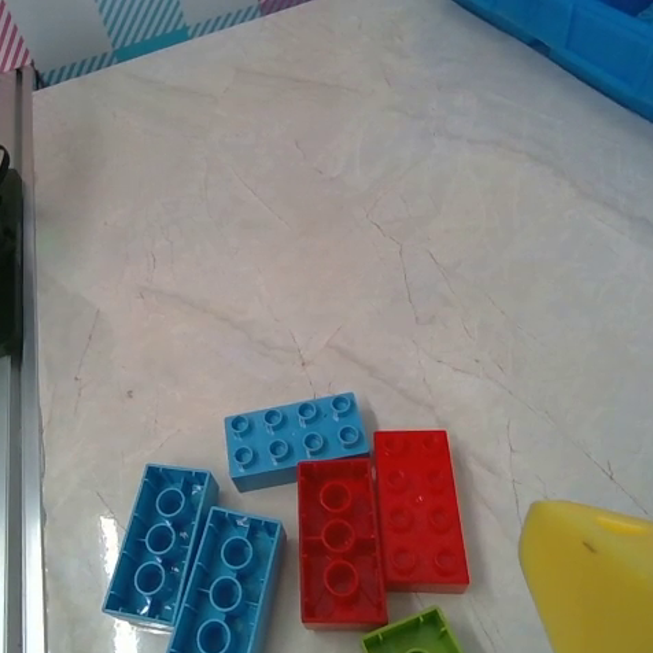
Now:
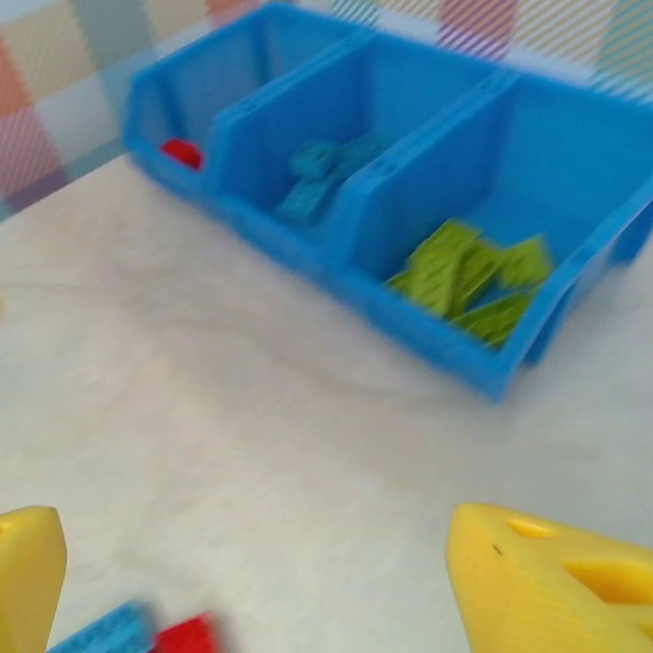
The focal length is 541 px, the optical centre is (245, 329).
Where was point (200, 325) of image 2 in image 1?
[481, 143]
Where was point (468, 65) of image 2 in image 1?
out of view
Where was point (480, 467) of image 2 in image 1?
out of view
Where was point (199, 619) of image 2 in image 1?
[440, 434]
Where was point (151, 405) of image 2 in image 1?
[403, 210]
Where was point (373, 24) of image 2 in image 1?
out of view
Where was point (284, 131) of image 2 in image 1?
out of view
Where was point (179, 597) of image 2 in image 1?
[405, 411]
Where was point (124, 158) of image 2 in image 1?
out of view
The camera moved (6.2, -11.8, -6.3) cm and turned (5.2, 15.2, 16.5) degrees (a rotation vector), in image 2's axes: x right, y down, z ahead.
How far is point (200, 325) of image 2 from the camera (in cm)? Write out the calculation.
Same point in image 1: (481, 143)
Lens distortion: small
With the camera's turn undone = (481, 143) rotated by (-5.2, -15.2, -16.5) degrees = (273, 171)
Shift in y = 171 - 325 = -154 px
Pixels from centre = 171 - 329 = -158 px
Depth = (focal length · move down - pixels from centre · move ahead) / shift = (541 · (-11.8) - (-158) · (-6.3)) / (-154) = (-6383.8 - 995.4) / (-154) = -7379.2 / (-154) = 47.9 cm
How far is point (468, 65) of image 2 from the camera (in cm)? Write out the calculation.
Same point in image 1: out of view, so can't triangulate
Depth ≈ 46.8 cm
